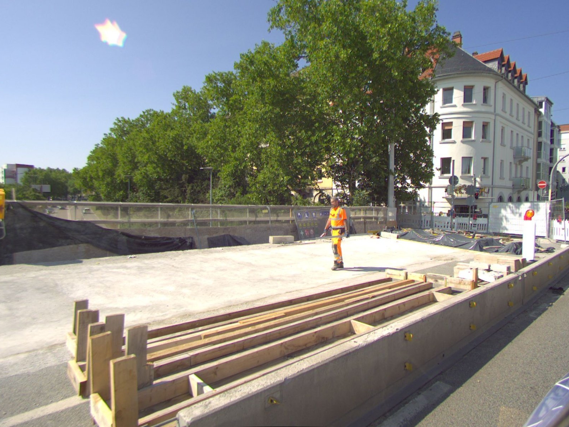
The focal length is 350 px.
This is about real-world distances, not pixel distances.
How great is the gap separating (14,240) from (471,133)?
4121 centimetres

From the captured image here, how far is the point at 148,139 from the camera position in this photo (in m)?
40.6

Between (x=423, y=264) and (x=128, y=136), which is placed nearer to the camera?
(x=423, y=264)

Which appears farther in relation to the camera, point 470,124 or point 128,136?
point 128,136

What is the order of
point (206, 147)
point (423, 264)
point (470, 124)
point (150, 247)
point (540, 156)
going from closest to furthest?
point (423, 264)
point (150, 247)
point (206, 147)
point (470, 124)
point (540, 156)

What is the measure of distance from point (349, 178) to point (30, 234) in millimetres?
17036

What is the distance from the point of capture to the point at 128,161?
5485 cm

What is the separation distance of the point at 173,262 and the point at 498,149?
3691 centimetres

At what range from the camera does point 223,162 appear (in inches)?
1229

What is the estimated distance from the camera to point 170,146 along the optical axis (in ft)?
130

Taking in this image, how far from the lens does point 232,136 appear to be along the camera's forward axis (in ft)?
104

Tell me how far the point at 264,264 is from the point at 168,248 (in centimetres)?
408

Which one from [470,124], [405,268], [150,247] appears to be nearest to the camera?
[405,268]

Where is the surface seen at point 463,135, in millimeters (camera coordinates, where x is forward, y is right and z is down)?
(34716, 17625, -7431)

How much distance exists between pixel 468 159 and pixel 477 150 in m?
1.10

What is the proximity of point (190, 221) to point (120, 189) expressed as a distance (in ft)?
210

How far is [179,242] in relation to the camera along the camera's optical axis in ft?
39.1

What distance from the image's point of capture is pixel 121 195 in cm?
6734

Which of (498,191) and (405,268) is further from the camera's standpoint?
(498,191)

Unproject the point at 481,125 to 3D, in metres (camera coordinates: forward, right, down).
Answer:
(34.58, 19.32, -8.34)

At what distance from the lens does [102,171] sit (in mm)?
64778

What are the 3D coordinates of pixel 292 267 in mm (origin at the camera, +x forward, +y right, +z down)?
(8985, 205, 1314)

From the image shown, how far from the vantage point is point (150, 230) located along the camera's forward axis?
36.6ft
